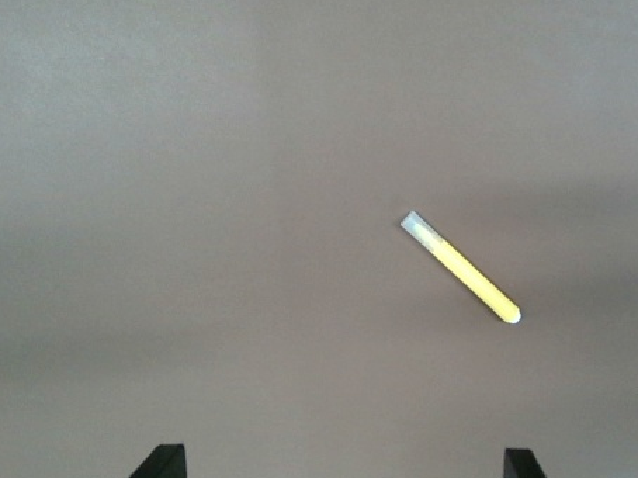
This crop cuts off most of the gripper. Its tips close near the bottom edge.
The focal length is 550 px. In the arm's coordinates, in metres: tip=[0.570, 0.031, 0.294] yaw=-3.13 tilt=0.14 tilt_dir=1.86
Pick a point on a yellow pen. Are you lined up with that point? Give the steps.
Yellow pen: at (415, 225)
Going straight down, the gripper lands at: (355, 247)
Gap right in the image: about 0.049 m
Gap up in the image: about 0.019 m
Image right, in the arm's axes = (cos(yaw), sin(yaw)) = (cos(-3.13), sin(-3.13)) = (-1.000, -0.012)
Image up, in the arm's axes = (-sin(yaw), cos(yaw)) = (0.012, -1.000)
Move = gap right * image right + gap up * image up = 0.049 * (-1.000, -0.012) + 0.019 * (0.012, -1.000) = (-0.049, -0.020) m
New position = tip + move = (0.570, 0.031) + (-0.049, -0.020) = (0.521, 0.011) m
Length of the move = sqrt((-0.049)^2 + (-0.020)^2) = 0.053 m
Lined up (within 0.02 m)? 0.053 >= 0.02, so no
